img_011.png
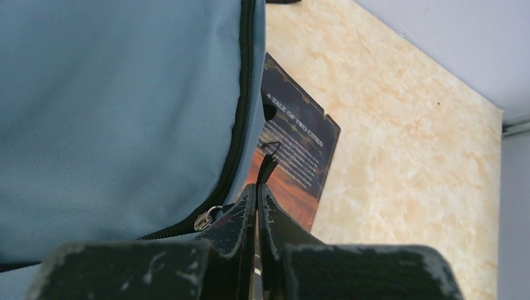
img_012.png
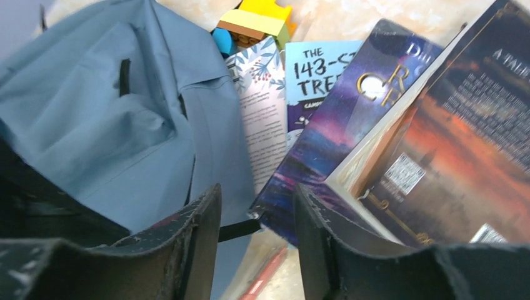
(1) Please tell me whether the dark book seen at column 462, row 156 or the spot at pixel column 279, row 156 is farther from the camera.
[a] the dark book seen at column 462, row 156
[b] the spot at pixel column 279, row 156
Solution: b
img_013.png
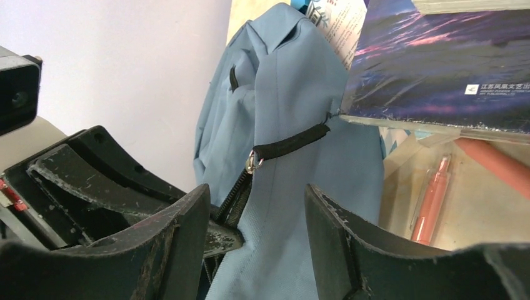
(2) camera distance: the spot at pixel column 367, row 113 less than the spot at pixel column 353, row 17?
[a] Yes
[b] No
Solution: a
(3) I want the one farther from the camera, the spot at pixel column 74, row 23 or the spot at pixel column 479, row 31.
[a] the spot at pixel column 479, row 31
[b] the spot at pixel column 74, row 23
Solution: b
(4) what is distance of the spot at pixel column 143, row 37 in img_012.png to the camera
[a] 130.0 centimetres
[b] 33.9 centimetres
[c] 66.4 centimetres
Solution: b
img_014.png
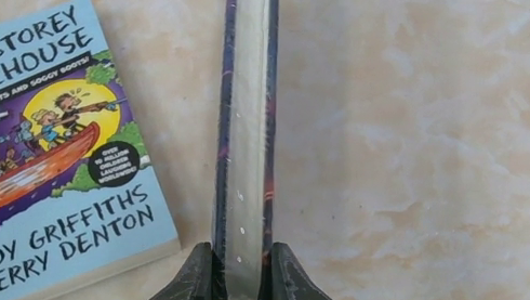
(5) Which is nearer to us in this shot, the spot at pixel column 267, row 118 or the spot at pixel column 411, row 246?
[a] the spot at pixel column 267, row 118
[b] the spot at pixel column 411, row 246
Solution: a
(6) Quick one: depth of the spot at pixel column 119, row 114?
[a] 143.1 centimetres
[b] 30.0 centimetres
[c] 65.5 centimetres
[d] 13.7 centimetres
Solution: b
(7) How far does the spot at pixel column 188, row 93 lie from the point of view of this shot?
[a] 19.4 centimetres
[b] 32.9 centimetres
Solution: b
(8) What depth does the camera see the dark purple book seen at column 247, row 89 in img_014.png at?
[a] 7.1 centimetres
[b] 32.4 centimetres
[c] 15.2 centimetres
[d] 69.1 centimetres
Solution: c
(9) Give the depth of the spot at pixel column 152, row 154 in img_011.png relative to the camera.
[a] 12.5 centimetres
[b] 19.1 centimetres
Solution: b
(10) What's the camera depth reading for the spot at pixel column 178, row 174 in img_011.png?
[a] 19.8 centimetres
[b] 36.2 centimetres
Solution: a
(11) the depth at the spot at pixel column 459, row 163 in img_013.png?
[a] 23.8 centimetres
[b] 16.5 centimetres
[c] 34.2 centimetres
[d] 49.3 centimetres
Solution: b
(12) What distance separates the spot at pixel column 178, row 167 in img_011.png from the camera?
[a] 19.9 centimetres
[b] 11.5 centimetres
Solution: a
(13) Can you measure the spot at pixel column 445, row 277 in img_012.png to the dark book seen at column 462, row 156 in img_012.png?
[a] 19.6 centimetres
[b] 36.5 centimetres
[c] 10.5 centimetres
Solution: a
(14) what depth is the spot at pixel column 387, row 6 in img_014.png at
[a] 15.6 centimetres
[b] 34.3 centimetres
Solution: b
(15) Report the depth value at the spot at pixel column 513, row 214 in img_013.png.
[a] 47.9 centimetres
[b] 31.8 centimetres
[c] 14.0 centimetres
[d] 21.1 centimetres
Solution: c
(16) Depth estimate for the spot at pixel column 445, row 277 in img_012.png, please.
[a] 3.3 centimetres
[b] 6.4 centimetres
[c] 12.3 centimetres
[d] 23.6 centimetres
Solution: a
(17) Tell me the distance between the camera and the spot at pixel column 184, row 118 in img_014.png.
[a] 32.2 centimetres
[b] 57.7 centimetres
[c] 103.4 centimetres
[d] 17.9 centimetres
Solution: a
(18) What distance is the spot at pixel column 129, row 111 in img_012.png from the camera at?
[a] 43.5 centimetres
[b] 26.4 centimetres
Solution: b
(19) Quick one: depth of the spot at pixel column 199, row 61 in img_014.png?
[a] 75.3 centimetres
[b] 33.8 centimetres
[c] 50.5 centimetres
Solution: b
